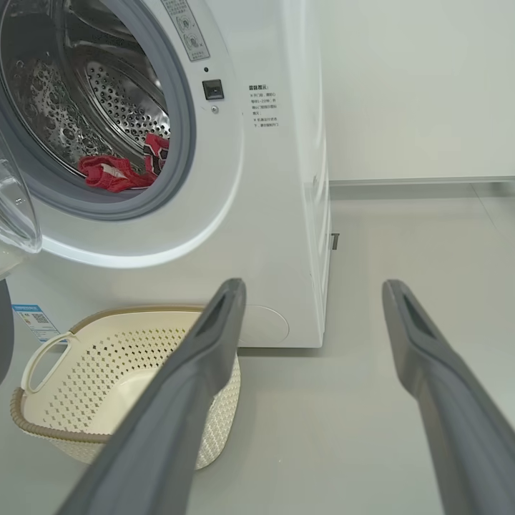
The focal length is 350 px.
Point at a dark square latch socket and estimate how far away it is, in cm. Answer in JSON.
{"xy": [212, 84], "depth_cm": 39.4}
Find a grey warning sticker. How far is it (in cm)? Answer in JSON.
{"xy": [190, 45], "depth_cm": 37.1}
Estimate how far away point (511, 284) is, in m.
0.756
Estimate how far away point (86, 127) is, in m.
0.751
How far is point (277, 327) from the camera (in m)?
0.601
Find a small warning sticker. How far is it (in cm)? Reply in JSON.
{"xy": [28, 312], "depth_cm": 64.1}
